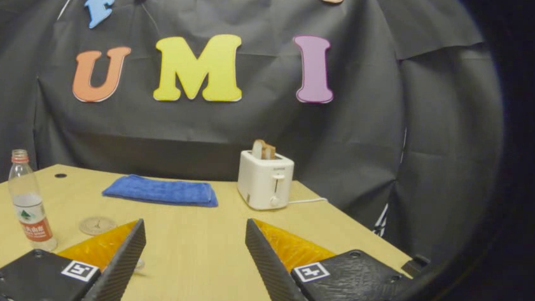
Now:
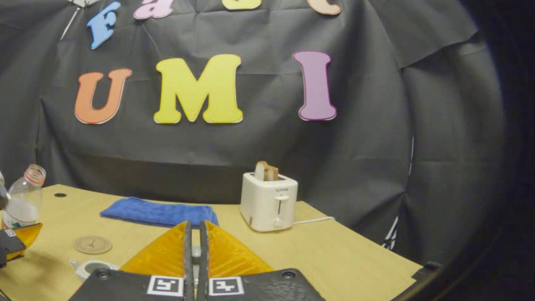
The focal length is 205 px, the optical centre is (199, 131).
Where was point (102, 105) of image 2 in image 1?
[101, 83]
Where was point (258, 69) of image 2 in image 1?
[258, 50]
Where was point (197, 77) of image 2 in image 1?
[197, 56]
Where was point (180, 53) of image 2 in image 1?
[180, 32]
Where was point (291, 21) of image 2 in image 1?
[293, 5]
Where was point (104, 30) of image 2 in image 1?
[102, 9]
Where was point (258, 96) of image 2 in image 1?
[257, 76]
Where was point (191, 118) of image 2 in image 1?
[190, 96]
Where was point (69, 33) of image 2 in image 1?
[66, 13]
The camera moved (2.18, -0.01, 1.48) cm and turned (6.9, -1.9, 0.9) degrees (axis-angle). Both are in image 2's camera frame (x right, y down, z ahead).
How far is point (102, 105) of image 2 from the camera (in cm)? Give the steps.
Same point in image 1: (101, 83)
Lens distortion: too large to triangulate
Estimated depth ≈ 91.4 cm
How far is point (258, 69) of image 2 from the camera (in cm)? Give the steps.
Same point in image 1: (258, 50)
Lens distortion: too large to triangulate
Estimated depth ≈ 75.6 cm
